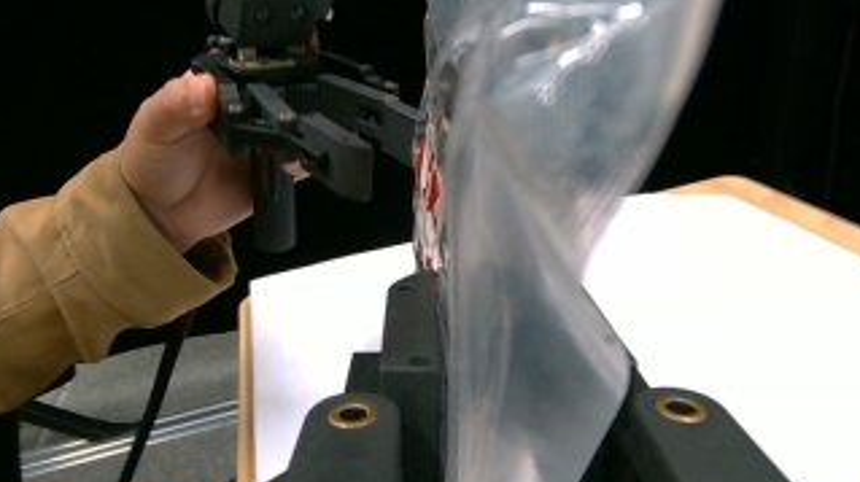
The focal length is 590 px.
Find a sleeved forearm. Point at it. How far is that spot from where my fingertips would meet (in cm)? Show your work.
Where the fingertips would meet: pixel (476, 312), depth ≈ 11.2 cm
Sleeved forearm: pixel (1, 305), depth ≈ 35.7 cm
Forward = object depth - fingertip depth = 35.7 - 11.2 = 24.5 cm
Right of the fingertips ≈ -27.2 cm
Down from the fingertips ≈ 1.1 cm
Straight-line distance = sqrt(forward^2 + right^2 + down^2) = sqrt(24.5^2 + (-27.2)^2 + 1.1^2) = 36.6 cm
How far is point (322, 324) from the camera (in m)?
0.504
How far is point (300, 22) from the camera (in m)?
0.294
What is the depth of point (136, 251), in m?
0.339
